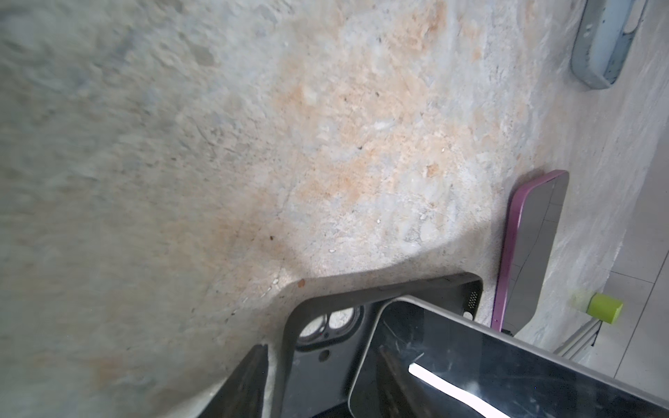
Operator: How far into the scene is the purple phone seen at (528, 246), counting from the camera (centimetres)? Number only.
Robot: 19.0
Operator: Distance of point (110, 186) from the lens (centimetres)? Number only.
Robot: 6.4
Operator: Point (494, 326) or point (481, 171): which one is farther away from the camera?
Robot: point (494, 326)
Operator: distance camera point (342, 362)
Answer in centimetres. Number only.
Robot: 11.9
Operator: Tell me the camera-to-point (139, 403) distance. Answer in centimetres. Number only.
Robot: 8.1
